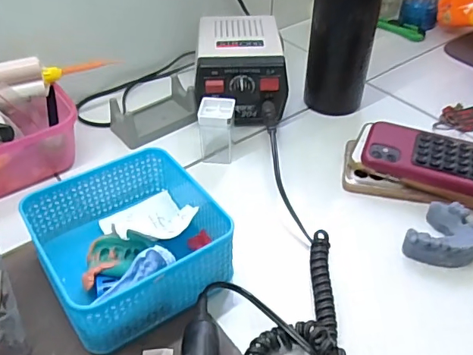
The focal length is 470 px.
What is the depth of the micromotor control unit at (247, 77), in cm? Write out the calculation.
Edges: (241, 15), (241, 125)
Real span ≈ 13.0 cm
Apparent span = 125 - 15 = 110 px
Depth = focal length · real span / apparent span = 470 · 13.0 / 110 = 55.5 cm
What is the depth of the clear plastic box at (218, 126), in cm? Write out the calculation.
Edges: (217, 97), (212, 163)
Real span ≈ 6.9 cm
Apparent span = √((217 - 212)² + (163 - 97)²) = 66 px
Depth = focal length · real span / apparent span = 470 · 6.9 / 66 = 49.1 cm
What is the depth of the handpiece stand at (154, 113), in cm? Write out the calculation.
Edges: (110, 128), (194, 96)
Real span ≈ 10.6 cm
Apparent span = √((194 - 110)² + (128 - 96)²) = 90 px
Depth = focal length · real span / apparent span = 470 · 10.6 / 90 = 55.4 cm
